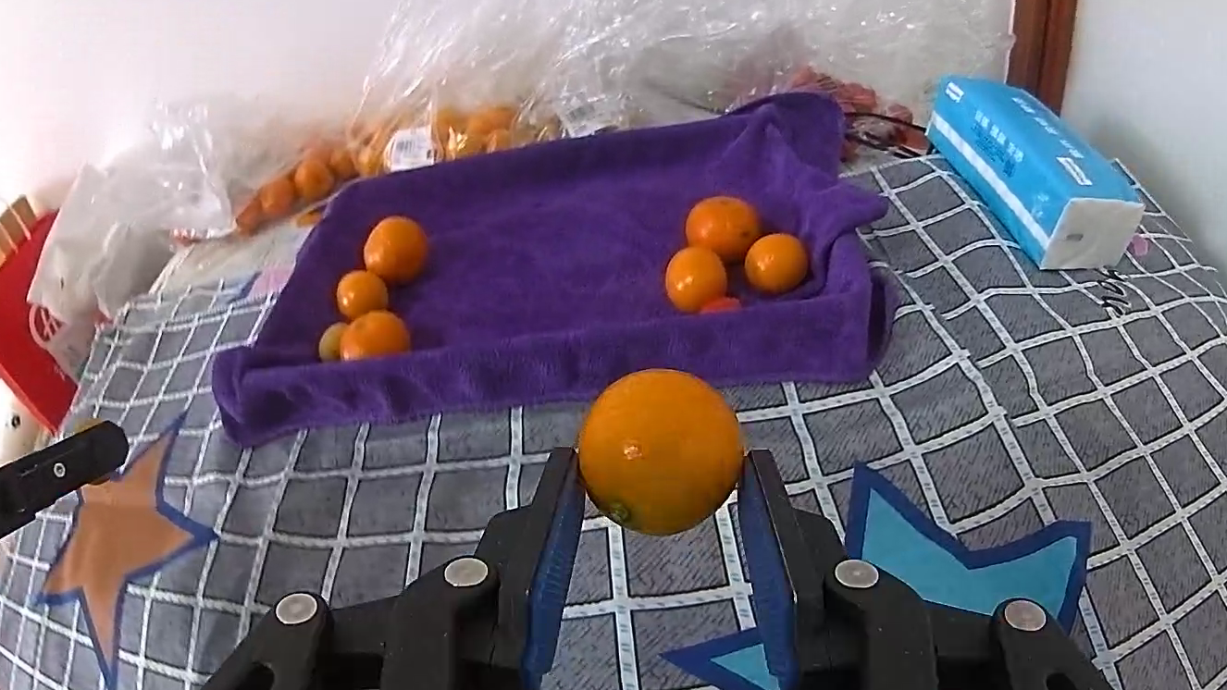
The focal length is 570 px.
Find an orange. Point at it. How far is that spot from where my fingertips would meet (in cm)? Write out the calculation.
Where the fingertips would meet: at (665, 479), depth ≈ 12.9 cm
Orange: at (661, 449), depth ≈ 10.4 cm
Ahead = object depth − fingertip depth = 10.4 − 12.9 = -2.5 cm
Right of the fingertips ≈ -0.1 cm
Down from the fingertips ≈ -1.3 cm
Straight-line distance = √(ahead² + right² + down²) = √((-2.5)² + (-0.1)² + (-1.3)²) = 2.8 cm
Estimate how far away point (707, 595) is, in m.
0.187
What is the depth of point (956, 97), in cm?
33.5
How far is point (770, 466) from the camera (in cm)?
10.8
